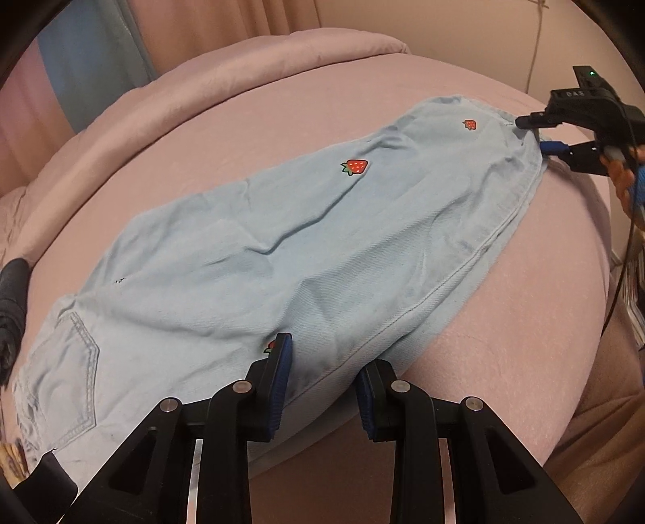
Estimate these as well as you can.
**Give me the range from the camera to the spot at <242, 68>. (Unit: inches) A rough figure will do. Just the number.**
16

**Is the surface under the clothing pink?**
Yes, it's pink.

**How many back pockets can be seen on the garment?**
One.

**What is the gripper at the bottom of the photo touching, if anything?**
Its jaws are open at the edge of the light blue denim garment, and it doesn't clearly have hold of anything.

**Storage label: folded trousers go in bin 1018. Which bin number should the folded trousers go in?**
The folded trousers should go in bin 1018.

